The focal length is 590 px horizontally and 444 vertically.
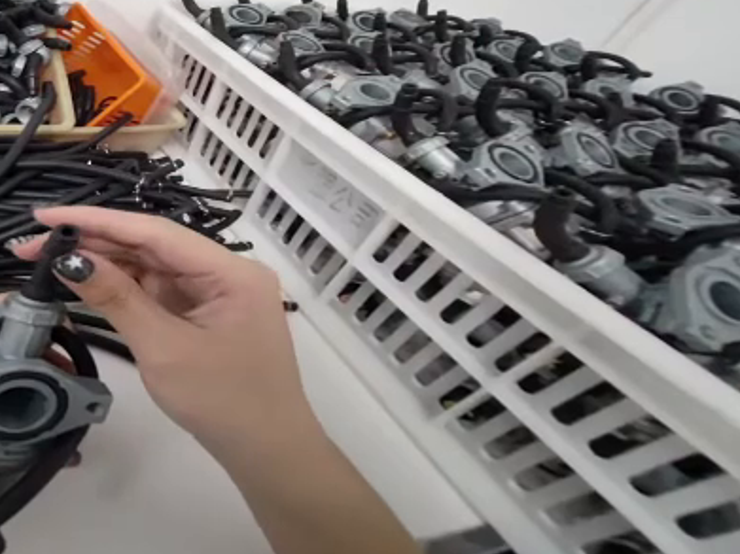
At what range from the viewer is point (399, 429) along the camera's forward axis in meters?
0.376

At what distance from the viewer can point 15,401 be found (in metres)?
0.184

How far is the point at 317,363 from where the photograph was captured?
1.293ft

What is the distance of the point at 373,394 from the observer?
0.384m

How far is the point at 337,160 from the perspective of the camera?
1.162 ft

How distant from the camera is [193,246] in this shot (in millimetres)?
199

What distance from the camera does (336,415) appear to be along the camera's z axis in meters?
0.383

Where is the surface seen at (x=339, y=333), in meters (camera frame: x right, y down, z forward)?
(-0.019, 0.044, 0.401)

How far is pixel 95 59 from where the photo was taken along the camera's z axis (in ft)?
1.510

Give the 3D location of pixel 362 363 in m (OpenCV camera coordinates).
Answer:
(-0.007, 0.063, 0.393)

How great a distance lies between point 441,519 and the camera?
35.6 centimetres

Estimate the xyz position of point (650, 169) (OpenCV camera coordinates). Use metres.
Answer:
(0.149, -0.088, 0.438)
